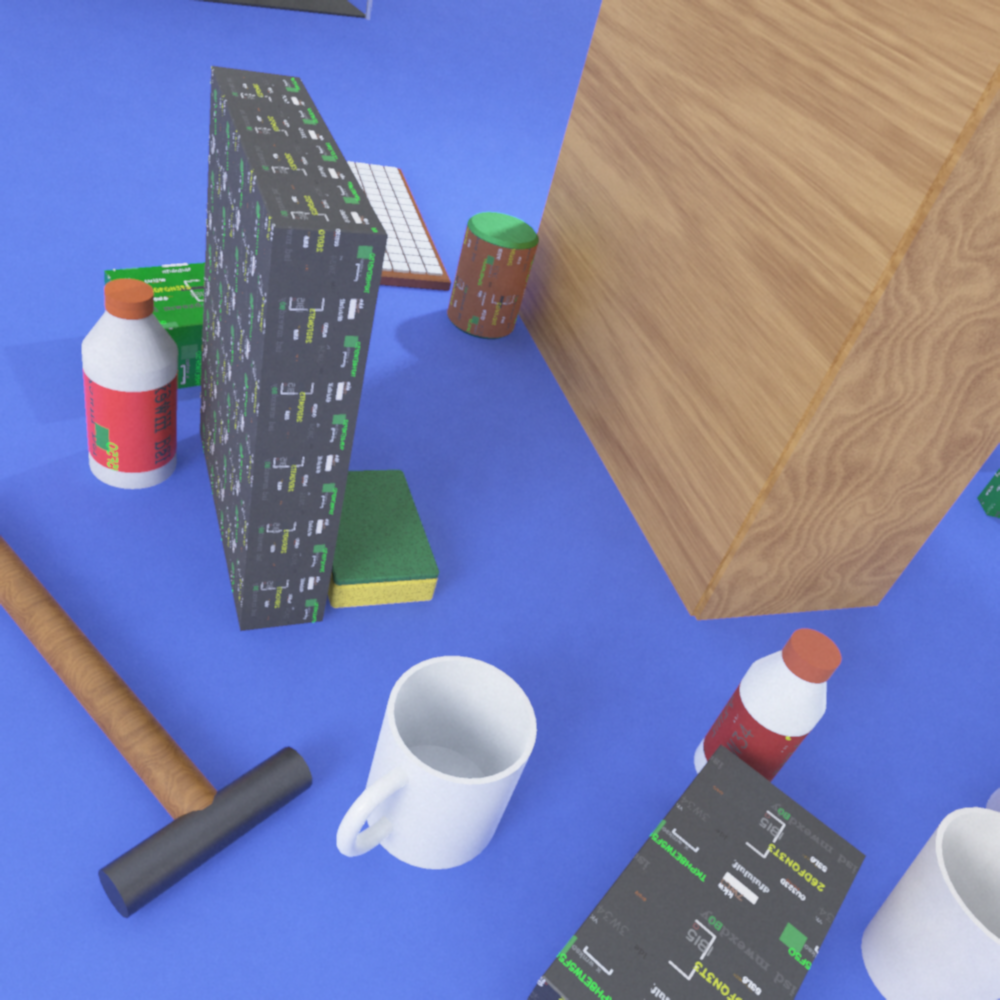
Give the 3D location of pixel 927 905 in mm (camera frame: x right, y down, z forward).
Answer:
(217, 206, 456)

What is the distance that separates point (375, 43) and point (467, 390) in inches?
43.51

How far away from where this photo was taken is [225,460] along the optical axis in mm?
592

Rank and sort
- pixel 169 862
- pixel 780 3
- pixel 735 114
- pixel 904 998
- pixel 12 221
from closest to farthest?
pixel 169 862, pixel 904 998, pixel 780 3, pixel 735 114, pixel 12 221

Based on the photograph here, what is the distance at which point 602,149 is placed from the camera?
2.660ft

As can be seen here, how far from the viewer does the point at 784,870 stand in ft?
1.548

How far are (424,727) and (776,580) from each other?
1.011 ft

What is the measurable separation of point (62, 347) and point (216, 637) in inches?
13.48

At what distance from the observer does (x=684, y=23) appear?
0.687 m

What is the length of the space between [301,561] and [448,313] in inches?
18.04

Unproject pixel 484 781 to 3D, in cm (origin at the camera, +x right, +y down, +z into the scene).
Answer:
(-0.8, 13.9, 44.2)

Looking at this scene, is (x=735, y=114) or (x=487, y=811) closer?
(x=487, y=811)

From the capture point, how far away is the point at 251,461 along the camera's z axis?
49.8cm

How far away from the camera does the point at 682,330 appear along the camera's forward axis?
697 millimetres

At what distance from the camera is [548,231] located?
92.0cm

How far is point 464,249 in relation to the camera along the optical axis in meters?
0.894

